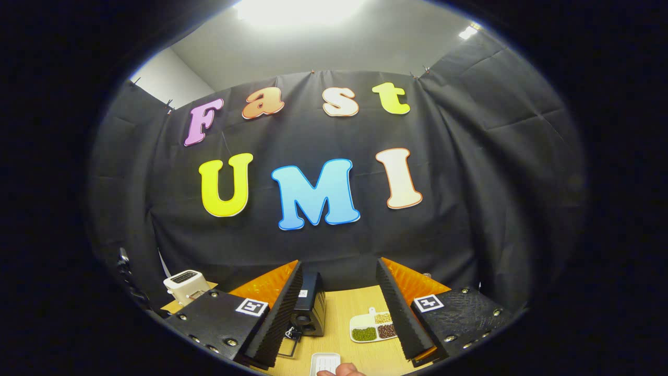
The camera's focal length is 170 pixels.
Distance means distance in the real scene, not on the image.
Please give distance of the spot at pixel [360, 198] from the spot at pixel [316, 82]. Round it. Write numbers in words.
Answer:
Seventy-six centimetres
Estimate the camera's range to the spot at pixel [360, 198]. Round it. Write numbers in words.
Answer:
Sixty-nine centimetres
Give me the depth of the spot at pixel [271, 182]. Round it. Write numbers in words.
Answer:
Sixty-seven centimetres
